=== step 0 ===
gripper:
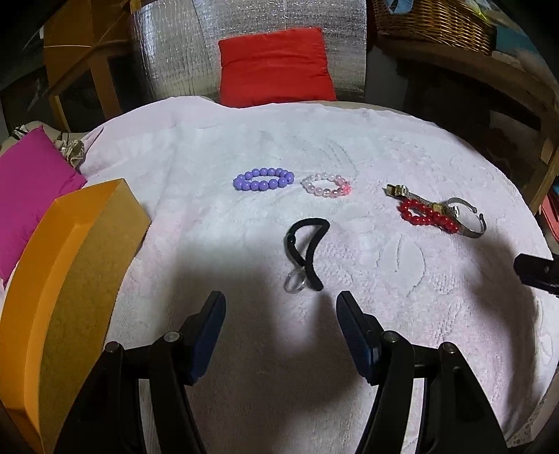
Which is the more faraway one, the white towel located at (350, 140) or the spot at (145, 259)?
white towel located at (350, 140)

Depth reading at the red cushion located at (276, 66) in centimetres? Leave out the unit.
56.1

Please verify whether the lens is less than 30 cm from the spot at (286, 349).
yes

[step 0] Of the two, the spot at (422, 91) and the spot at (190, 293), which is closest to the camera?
spot at (190, 293)

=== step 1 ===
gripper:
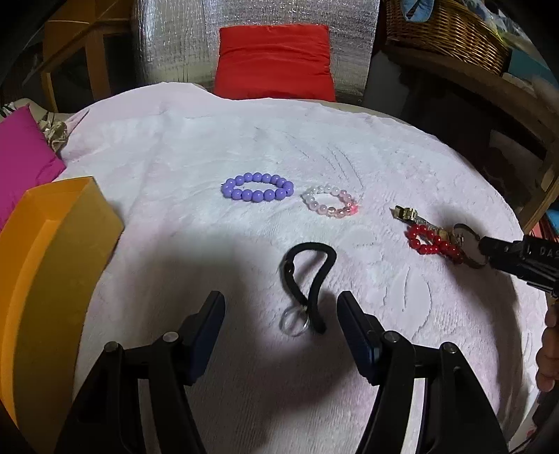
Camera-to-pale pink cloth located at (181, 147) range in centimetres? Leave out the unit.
25.9

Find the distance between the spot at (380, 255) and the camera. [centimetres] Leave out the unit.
15.3

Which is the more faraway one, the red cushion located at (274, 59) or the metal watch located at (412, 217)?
red cushion

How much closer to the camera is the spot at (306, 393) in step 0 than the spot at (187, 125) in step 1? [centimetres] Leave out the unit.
22.1

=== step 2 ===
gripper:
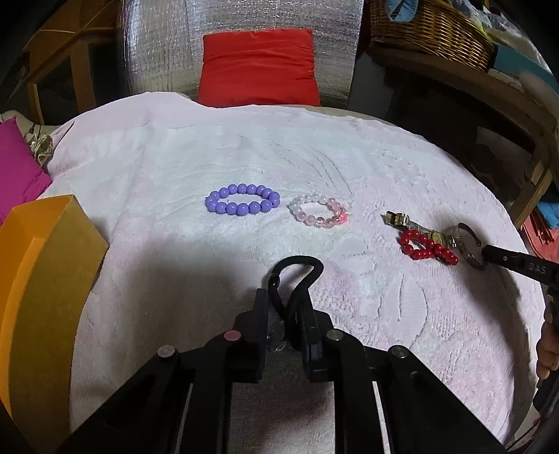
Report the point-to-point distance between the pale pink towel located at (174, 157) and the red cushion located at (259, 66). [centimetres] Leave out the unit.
53.1

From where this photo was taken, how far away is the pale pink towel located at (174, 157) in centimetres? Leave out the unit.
25.1

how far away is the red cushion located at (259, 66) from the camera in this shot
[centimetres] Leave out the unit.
52.5

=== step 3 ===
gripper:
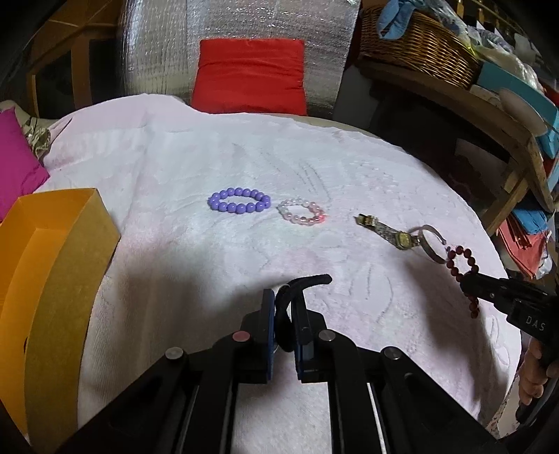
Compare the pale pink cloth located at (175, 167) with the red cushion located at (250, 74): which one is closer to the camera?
pale pink cloth

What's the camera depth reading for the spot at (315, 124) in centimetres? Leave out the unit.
53.1

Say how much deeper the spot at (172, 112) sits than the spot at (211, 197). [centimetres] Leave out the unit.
19.5

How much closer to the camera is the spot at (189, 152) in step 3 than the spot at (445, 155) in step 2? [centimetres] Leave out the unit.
4.7

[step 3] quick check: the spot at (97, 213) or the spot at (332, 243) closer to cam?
spot at (97, 213)

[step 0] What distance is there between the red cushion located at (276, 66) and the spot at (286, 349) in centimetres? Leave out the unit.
79.7

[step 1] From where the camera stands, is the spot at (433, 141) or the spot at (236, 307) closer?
spot at (236, 307)

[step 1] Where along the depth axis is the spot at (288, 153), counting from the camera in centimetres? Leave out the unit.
24.5

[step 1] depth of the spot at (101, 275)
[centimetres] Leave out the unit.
13.0

